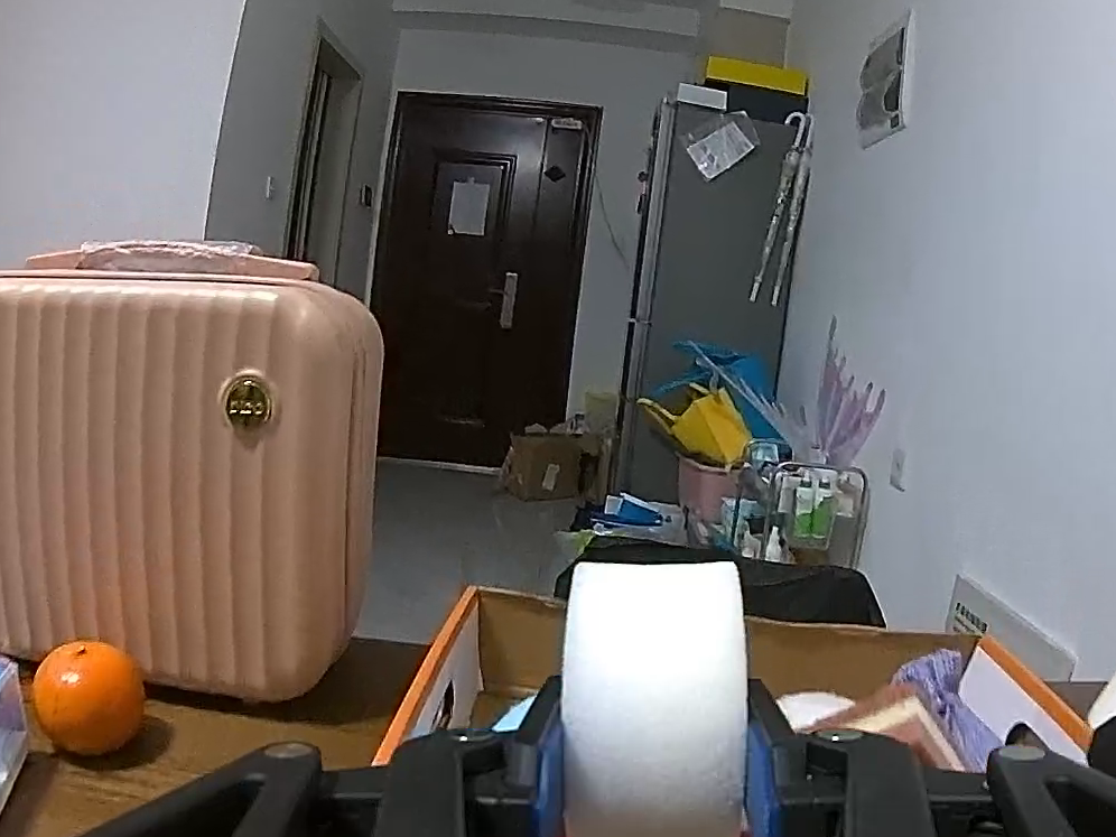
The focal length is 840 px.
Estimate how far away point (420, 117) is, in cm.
428.8
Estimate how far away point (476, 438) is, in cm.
476.0
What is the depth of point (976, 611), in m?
1.418
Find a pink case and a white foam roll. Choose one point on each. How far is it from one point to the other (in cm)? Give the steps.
Pink case: at (137, 481), depth: about 37.9 cm
White foam roll: at (650, 705), depth: about 12.7 cm
Offset in the image plane: about 27.5 cm
Depth offset = 37.9 - 12.7 = 25.2 cm
Total distance = sqrt(offset in the image plane^2 + depth offset^2) = sqrt(27.5^2 + 25.2^2) = 37.3 cm
